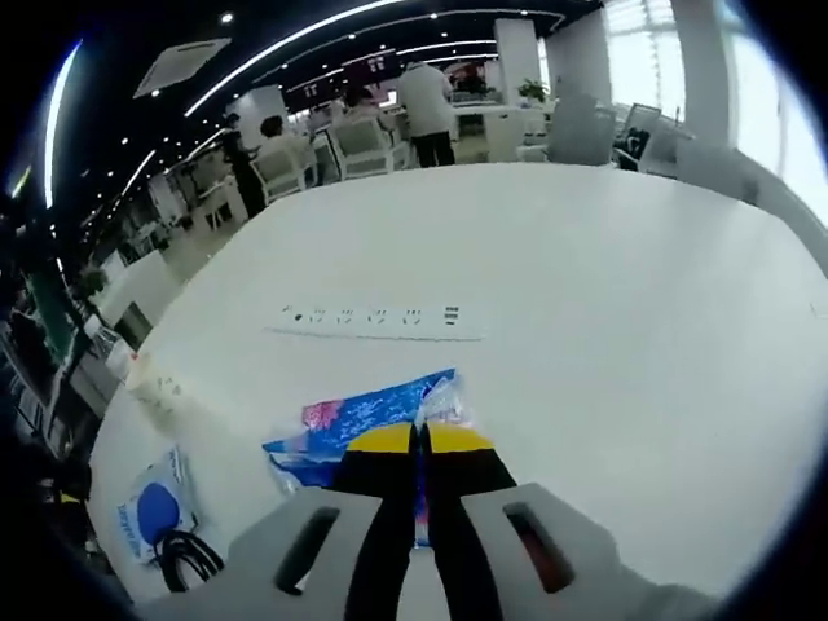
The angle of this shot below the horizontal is 43 deg.
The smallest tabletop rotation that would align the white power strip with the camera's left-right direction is 13 deg.
